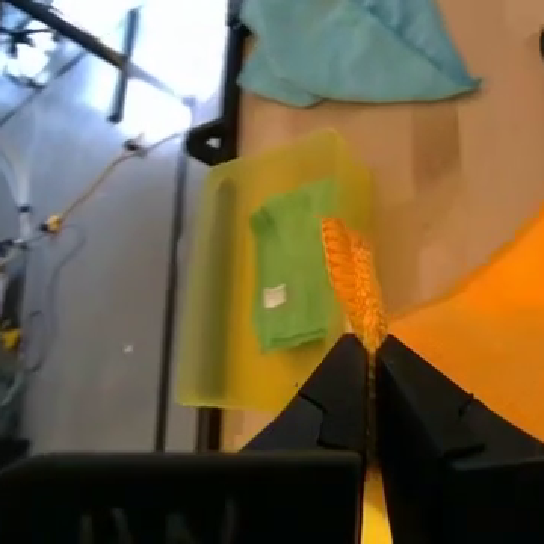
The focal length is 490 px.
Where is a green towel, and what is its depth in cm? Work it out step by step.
Location: (278, 296)
Edge pixels: (292, 192), (292, 346)
Span in pixels = 346 - 192 = 154 px
Real span ≈ 15.4 cm
Distance = focal length · real span / span in pixels = 490 · 15.4 / 154 = 49.0 cm
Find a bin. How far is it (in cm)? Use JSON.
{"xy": [206, 287], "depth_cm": 54.4}
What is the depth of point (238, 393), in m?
0.508
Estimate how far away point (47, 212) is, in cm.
297.7
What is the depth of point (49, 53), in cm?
361.0
